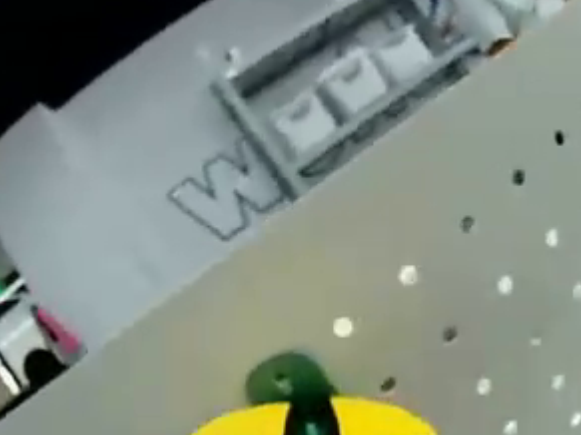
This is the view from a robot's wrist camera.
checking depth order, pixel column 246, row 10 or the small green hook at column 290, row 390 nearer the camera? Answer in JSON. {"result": "small green hook at column 290, row 390"}
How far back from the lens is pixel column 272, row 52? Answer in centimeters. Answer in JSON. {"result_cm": 202.7}
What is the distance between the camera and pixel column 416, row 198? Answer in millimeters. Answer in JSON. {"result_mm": 127}
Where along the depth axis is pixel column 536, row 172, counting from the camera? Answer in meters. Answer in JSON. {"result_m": 0.130}
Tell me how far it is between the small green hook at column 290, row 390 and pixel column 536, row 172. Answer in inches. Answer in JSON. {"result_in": 4.3}
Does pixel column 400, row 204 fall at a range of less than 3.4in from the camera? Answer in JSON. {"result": false}
